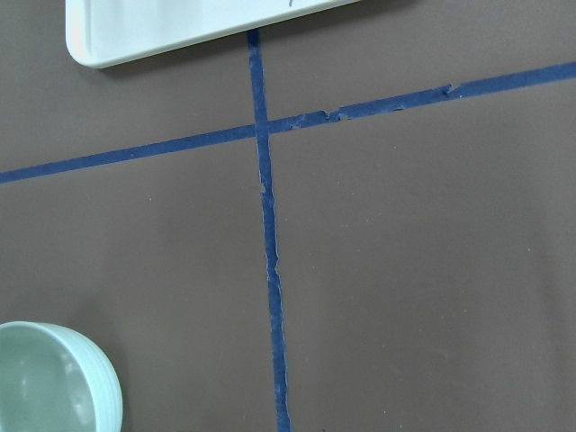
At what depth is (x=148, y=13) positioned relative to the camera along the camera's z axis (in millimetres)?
350

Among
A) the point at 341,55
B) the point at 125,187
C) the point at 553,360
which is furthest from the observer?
the point at 125,187

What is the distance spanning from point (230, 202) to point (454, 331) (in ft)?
0.581

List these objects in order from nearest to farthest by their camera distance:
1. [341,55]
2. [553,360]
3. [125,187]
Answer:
[553,360] → [341,55] → [125,187]

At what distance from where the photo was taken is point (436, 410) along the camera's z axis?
259 mm

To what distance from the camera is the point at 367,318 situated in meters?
0.277

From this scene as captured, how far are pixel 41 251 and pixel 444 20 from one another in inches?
14.53

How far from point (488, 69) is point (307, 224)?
15.5 cm

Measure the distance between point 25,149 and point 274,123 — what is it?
24.0 cm

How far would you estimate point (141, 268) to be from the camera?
0.332 metres

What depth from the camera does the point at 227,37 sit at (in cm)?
32.7

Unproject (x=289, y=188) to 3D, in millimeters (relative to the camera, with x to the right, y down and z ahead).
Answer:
(0, -19, 301)

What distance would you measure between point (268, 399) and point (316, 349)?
5.0 centimetres

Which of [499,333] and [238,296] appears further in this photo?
[238,296]

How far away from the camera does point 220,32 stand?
1.045 ft

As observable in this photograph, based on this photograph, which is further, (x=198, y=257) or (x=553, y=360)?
(x=198, y=257)

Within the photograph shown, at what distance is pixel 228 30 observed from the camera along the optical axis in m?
0.316

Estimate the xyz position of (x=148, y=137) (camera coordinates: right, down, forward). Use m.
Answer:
(-0.116, -0.063, 0.341)

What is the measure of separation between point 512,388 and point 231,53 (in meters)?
0.301

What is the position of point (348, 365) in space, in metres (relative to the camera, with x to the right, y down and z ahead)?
(0.040, 0.101, 0.278)

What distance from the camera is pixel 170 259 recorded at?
325mm

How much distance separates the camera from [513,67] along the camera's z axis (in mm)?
264
